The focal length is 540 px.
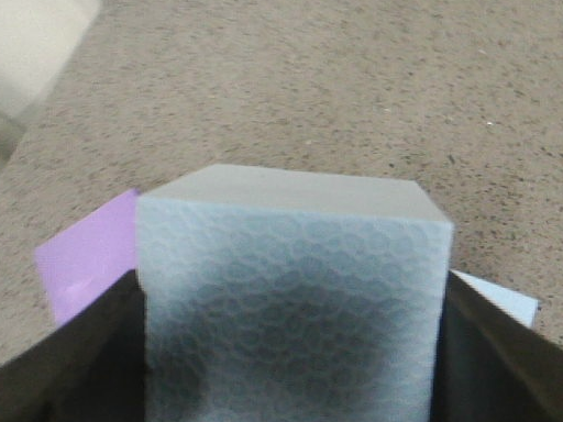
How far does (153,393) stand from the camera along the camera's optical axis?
103mm

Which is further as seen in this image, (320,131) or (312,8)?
(312,8)

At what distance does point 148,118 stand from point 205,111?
0.128 ft

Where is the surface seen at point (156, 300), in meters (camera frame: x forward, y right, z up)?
(0.100, -0.023, -0.016)

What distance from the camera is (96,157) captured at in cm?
35.2

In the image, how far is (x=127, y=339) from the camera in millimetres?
93

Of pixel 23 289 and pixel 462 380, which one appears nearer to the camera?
pixel 462 380

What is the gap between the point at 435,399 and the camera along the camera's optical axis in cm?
10.3

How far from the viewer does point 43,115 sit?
1.227ft

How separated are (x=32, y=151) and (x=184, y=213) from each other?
313mm

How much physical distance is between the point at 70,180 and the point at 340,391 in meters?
0.296

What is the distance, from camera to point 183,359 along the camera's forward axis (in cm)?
10.1

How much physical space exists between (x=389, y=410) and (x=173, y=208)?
0.054m

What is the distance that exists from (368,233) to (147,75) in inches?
11.96

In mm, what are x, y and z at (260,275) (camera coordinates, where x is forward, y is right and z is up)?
(97, -4, -11)

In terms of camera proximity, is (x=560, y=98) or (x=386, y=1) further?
(x=386, y=1)

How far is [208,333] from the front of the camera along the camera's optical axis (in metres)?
0.100

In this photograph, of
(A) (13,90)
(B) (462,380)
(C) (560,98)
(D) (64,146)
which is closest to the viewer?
(B) (462,380)

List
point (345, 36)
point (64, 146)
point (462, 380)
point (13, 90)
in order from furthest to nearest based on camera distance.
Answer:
point (13, 90)
point (64, 146)
point (345, 36)
point (462, 380)

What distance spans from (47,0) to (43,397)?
1.156ft

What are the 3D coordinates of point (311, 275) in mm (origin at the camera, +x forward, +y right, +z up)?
(96, 5, -11)

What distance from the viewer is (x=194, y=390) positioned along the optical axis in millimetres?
102

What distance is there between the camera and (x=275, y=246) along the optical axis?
0.096 metres
